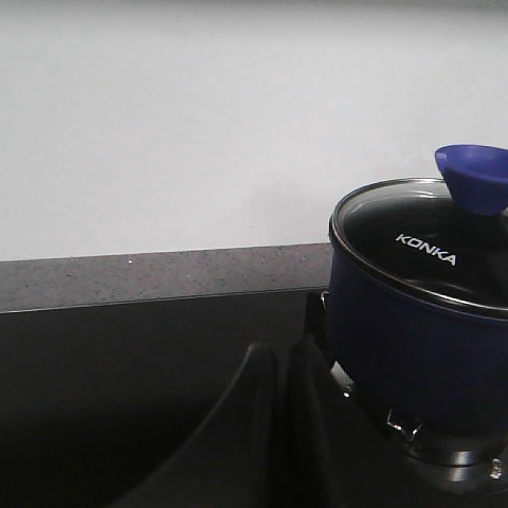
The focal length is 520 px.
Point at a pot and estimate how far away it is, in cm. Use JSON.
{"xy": [472, 290], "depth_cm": 25.3}
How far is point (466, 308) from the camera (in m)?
0.248
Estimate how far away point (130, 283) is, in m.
0.509
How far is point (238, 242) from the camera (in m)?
0.584
